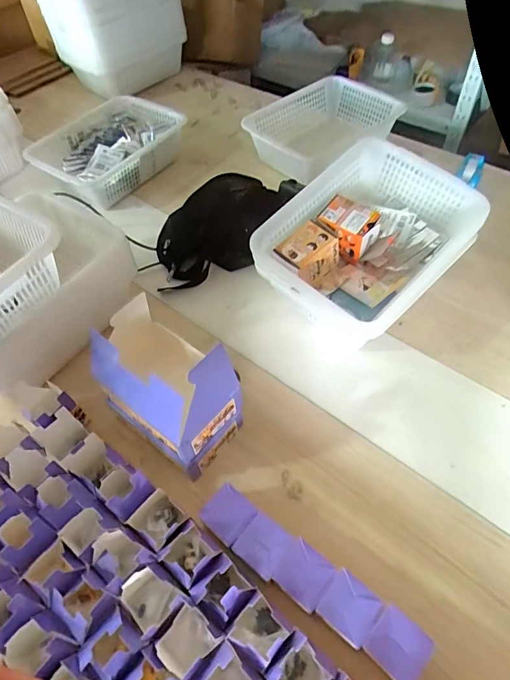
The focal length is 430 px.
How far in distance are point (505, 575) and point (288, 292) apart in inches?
19.79

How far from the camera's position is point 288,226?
2.507ft

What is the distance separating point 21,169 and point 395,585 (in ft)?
3.86

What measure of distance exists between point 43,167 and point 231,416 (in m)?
0.81

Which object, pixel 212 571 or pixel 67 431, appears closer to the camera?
pixel 212 571

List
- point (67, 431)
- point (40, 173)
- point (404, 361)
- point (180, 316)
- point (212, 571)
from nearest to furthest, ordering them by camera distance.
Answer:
1. point (212, 571)
2. point (67, 431)
3. point (404, 361)
4. point (180, 316)
5. point (40, 173)

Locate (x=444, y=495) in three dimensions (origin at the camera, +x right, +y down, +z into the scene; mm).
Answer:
(272, 224, 617)

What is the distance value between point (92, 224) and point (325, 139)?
33.75 inches

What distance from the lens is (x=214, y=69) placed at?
5.649ft

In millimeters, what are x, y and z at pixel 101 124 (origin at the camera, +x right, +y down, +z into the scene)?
(-398, -559, 1127)

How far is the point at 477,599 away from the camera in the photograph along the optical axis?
0.54 m

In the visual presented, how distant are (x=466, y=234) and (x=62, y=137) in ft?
3.11

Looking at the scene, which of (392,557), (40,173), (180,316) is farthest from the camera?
(40,173)

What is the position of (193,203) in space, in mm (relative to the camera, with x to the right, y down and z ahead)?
(-134, -296, 937)

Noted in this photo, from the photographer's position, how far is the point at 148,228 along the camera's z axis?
1.02 meters

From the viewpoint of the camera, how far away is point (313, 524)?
0.61 meters

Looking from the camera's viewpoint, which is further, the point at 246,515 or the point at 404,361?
the point at 404,361

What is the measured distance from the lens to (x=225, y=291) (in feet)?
2.87

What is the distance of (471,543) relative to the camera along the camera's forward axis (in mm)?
575

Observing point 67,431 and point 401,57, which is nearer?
point 67,431

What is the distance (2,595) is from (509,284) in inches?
39.03

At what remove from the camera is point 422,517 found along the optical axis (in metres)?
0.60

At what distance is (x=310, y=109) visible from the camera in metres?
1.21
